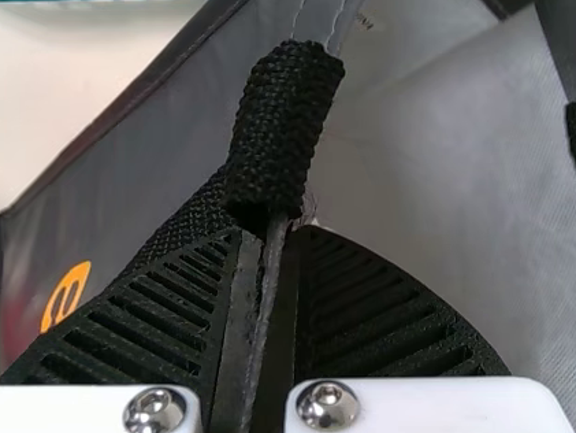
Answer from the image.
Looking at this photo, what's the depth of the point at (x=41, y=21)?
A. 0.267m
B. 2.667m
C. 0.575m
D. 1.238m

C.

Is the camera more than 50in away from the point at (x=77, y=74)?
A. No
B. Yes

A.

